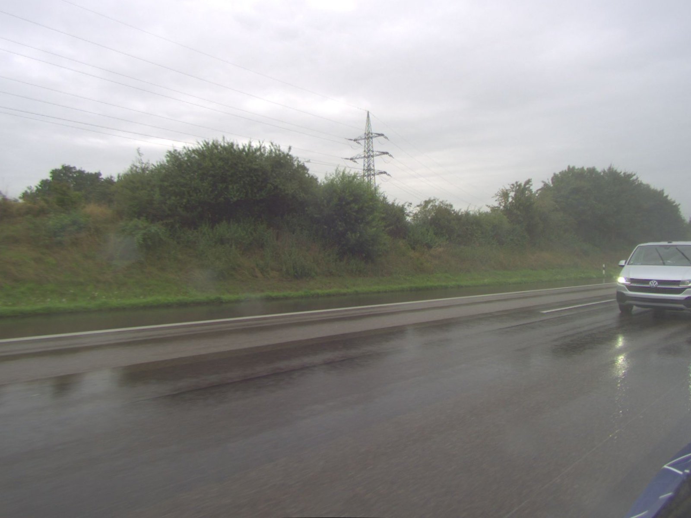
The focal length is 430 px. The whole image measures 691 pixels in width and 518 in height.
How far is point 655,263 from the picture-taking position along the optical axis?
11562 millimetres

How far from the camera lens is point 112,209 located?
18618 mm

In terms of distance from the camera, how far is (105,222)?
1820 cm

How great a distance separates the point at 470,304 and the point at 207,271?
10123mm

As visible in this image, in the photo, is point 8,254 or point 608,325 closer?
point 608,325

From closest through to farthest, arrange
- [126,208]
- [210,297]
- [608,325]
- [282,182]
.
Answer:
1. [608,325]
2. [210,297]
3. [126,208]
4. [282,182]

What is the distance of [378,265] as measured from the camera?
77.5 feet

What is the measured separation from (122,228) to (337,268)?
32.1 ft

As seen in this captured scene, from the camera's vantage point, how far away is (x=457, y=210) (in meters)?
35.7

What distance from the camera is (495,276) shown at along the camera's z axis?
29065 mm

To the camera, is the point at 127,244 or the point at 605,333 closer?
the point at 605,333

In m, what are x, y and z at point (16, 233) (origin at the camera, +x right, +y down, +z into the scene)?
(-11.83, -0.88, 15.04)

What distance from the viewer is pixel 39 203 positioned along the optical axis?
16.8 m

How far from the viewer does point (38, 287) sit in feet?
42.4

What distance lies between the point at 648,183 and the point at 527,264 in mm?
50366

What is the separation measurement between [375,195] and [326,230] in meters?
3.63

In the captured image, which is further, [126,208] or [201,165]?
[201,165]

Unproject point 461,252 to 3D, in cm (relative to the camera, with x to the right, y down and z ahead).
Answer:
(800, -41, 2981)

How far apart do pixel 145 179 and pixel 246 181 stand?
185 inches

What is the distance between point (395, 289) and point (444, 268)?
28.3 feet

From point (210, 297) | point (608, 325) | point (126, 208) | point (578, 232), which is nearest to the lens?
point (608, 325)

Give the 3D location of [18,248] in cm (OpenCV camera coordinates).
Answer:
(-1124, -35, 1441)

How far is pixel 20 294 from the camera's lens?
1230 centimetres
